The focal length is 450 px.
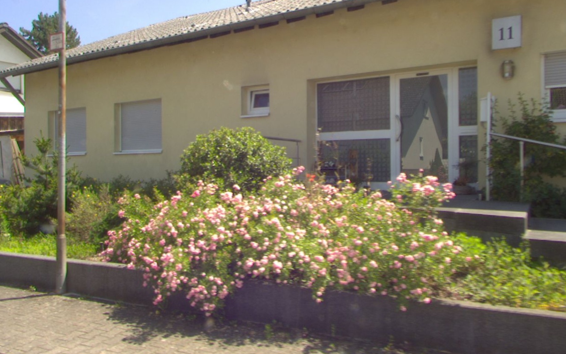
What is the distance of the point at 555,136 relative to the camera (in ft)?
20.4

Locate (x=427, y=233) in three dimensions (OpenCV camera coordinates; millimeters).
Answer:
(1323, 497, 4195)

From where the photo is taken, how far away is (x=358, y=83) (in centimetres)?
846

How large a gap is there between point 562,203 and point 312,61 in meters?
4.60

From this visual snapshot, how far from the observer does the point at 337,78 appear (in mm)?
8242

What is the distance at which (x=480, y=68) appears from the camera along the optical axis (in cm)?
691

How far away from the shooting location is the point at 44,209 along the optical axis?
8.40 metres

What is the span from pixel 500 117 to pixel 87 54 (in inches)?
348

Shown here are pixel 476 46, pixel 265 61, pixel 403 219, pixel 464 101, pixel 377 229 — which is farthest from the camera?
pixel 265 61

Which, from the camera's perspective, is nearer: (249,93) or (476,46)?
(476,46)

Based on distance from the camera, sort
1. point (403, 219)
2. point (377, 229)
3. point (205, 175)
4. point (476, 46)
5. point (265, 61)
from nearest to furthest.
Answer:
point (403, 219)
point (377, 229)
point (205, 175)
point (476, 46)
point (265, 61)

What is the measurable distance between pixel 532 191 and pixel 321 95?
4.07m

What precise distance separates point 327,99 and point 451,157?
2567 mm

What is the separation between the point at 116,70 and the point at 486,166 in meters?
8.76

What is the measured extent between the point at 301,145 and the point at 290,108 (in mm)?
735

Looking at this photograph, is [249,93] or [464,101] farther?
[249,93]

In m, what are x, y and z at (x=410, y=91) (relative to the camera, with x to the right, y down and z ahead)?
(2.21, -1.43, 7.84)

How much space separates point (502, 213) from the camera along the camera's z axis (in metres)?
4.78

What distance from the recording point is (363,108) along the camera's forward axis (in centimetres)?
847

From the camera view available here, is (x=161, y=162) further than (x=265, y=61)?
Yes

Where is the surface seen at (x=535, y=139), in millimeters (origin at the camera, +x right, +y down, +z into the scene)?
(3425, -484, 6175)

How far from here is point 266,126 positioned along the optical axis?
8.97 m

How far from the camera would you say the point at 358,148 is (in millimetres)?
8455
